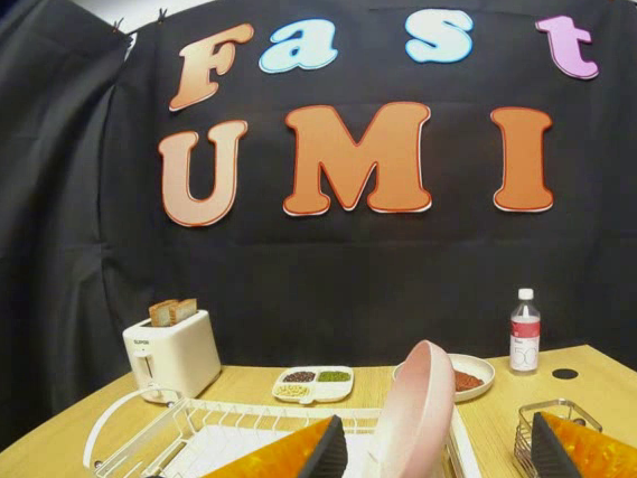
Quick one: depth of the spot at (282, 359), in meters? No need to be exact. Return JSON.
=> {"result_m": 0.84}
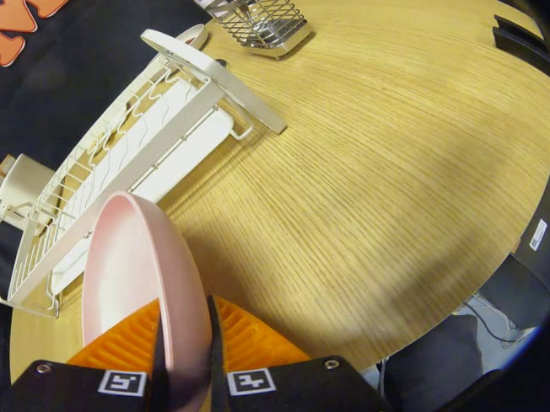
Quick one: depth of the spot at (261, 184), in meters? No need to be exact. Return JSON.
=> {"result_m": 0.21}
